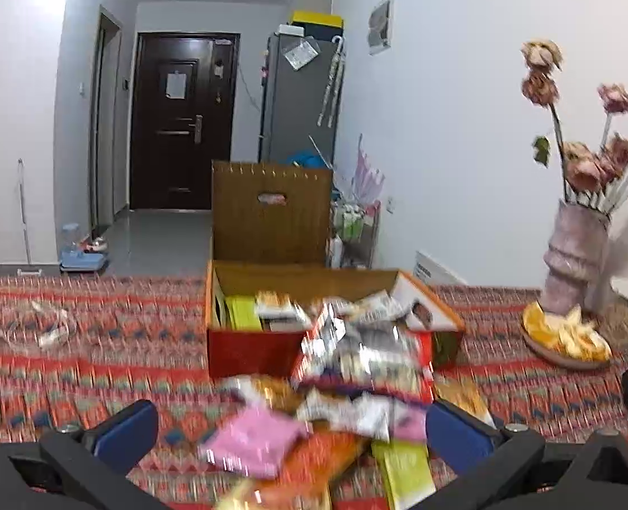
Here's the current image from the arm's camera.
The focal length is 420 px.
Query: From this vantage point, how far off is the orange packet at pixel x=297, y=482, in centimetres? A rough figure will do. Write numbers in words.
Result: Thirty centimetres
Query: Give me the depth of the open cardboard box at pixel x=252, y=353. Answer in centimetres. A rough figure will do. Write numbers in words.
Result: Forty-four centimetres
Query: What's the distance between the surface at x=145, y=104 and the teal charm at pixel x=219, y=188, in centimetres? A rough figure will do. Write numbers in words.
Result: Not in the image
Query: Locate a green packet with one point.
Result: x=404, y=465
